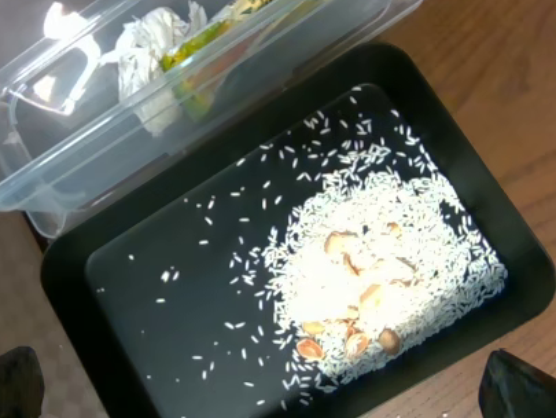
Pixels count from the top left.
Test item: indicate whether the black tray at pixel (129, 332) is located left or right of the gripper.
left
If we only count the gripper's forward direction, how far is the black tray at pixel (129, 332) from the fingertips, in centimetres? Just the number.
18.2
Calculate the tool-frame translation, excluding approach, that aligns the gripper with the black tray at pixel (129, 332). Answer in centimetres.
9.0 to the left; 12.8 down
